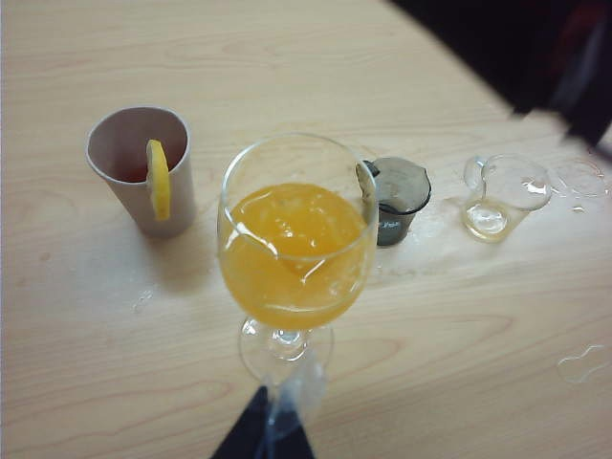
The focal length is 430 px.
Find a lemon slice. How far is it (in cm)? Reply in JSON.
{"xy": [158, 176], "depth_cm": 27.1}
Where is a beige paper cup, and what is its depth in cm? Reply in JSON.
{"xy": [116, 152], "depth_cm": 34.6}
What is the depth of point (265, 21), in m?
0.551
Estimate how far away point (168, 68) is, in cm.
49.1
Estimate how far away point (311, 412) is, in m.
0.319
